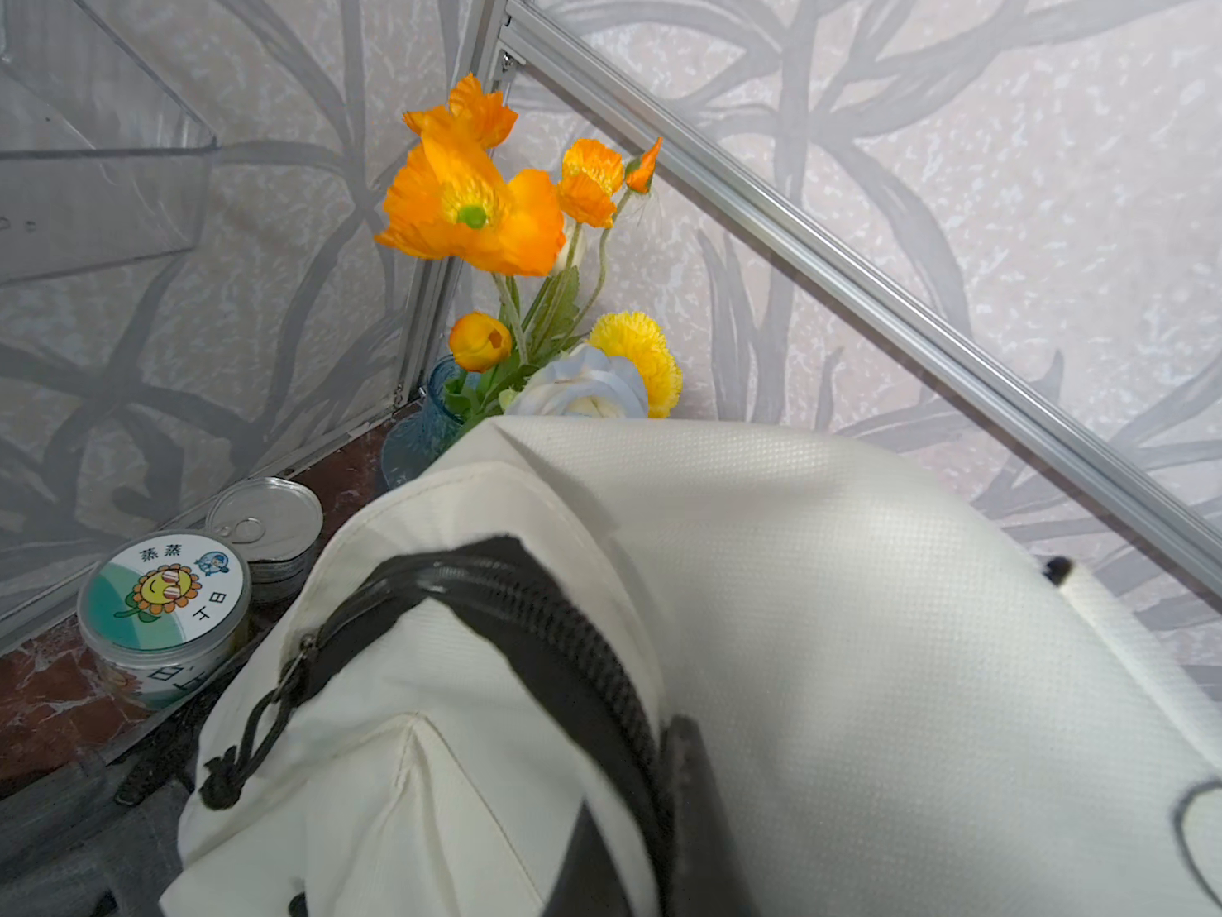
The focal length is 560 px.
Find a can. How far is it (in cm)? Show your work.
Position in the image: (164, 602)
Opposite edges: (121, 550), (211, 670)
Apparent size = √((211 − 121)² + (670 − 550)²) = 150 px
Real size ≈ 9.5 cm
Distance from the camera = focal length × real size / apparent size = 560 × 9.5 / 150 = 35.5 cm
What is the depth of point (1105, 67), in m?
0.35
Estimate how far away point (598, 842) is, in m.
0.07
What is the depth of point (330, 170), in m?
0.43
